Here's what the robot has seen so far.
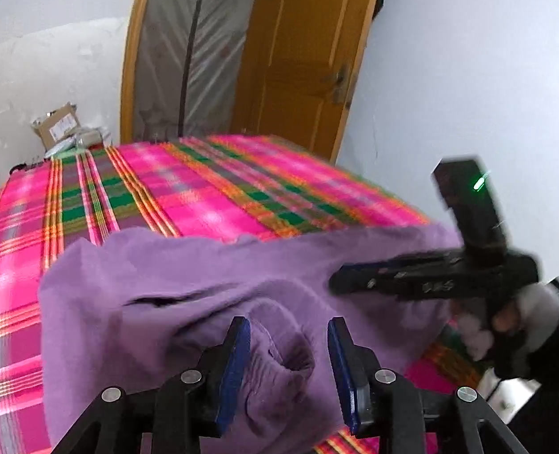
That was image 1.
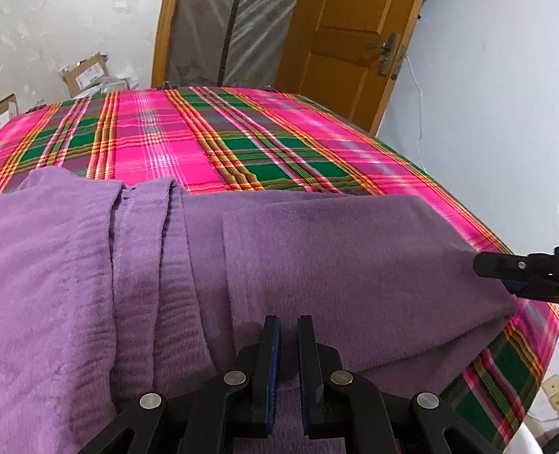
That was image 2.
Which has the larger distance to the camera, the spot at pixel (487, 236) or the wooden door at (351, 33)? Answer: The wooden door at (351, 33).
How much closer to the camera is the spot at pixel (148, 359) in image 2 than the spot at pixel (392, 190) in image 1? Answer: 41.9 in.
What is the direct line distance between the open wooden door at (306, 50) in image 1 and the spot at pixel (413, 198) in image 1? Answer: 34.3 in.
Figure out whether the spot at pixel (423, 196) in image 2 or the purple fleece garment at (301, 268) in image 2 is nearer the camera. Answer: The purple fleece garment at (301, 268) in image 2.
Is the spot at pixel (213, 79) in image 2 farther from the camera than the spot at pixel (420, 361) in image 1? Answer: Yes.
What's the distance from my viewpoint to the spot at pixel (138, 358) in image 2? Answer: 3.7 in.
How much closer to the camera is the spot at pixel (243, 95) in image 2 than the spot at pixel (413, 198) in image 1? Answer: 20.6 in.
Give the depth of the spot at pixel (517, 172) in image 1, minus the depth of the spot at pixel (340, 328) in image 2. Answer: 22.3 in.
